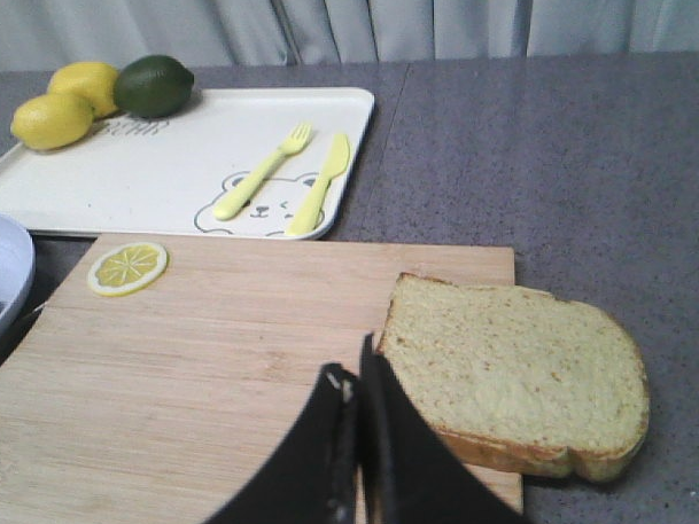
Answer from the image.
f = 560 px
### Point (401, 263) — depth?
0.400 meters.

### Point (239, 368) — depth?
0.348 meters.

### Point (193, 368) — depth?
0.352 meters.

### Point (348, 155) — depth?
0.528 meters.

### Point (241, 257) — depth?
0.423 meters.

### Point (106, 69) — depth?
0.637 meters.

